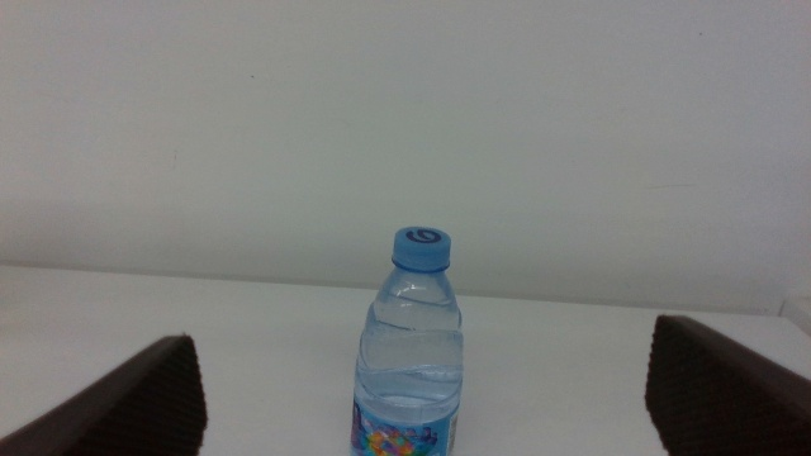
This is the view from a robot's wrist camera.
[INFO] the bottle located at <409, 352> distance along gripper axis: 0.20 m
